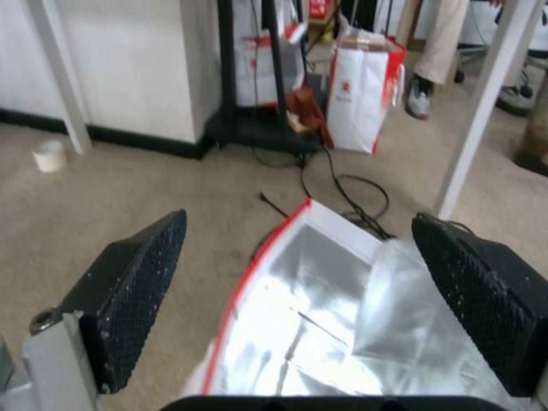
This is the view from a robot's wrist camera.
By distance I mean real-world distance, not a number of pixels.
From the point at x=382, y=227, how far is the point at x=204, y=69? Around 706 millimetres, point to point.
From the point at x=290, y=204, how far is the point at x=151, y=385? Around 513 millimetres, point to point.
From the point at x=293, y=142, how far is the point at x=297, y=43? Around 294 millimetres, point to point.
Please tell me the depth of the point at x=151, y=385 as seen from the camera. The point at x=151, y=385 sits about 480 millimetres away.
For this image, determine the depth of the point at x=382, y=227. I'd estimate 798 millimetres.
Which has the larger distance to the camera, the point at x=221, y=249 or the point at x=204, y=69? The point at x=204, y=69 is the farther one.
In this picture, how far from the camera is the point at x=290, y=204? Roughly 851 millimetres from the viewpoint.
